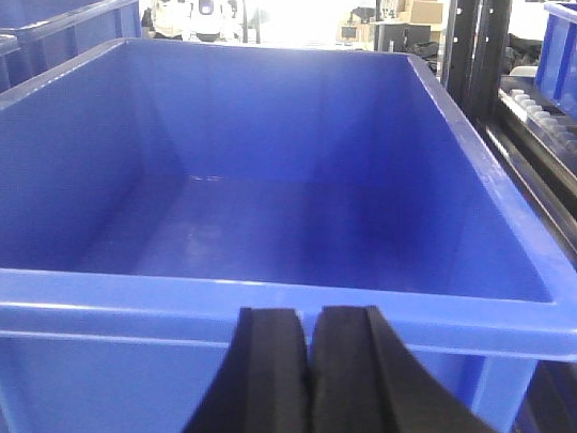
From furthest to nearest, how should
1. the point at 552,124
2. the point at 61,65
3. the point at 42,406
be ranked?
1. the point at 552,124
2. the point at 61,65
3. the point at 42,406

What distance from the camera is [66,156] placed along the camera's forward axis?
47.7cm

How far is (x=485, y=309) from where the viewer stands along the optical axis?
205mm

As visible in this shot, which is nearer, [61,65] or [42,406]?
[42,406]

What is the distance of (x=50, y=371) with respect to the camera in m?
0.230

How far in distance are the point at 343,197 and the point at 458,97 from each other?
43.9cm

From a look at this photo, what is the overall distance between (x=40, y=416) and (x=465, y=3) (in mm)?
901

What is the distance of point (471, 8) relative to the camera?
902 mm

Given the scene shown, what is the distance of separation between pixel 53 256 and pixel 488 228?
354 mm

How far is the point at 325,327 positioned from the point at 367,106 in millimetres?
557

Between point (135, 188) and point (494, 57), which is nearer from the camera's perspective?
point (135, 188)

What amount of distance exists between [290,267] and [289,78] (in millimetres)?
240

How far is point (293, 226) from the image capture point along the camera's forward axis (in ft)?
1.887

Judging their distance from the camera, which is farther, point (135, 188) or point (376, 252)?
point (135, 188)

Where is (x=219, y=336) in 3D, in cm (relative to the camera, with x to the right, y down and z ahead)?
(-2.6, 4.5, 20.2)

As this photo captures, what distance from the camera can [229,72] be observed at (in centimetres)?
62.0

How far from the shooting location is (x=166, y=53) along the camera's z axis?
0.613m

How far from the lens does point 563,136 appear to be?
2.737 feet

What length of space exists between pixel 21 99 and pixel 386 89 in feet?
1.259

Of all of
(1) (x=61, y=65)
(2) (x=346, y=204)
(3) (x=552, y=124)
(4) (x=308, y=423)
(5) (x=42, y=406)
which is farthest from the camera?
(3) (x=552, y=124)

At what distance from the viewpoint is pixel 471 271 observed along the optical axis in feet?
1.035

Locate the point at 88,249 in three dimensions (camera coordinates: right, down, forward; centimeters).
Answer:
(-19.3, 3.2, 52.2)

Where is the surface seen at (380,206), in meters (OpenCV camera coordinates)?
(0.108, -0.011, 0.616)
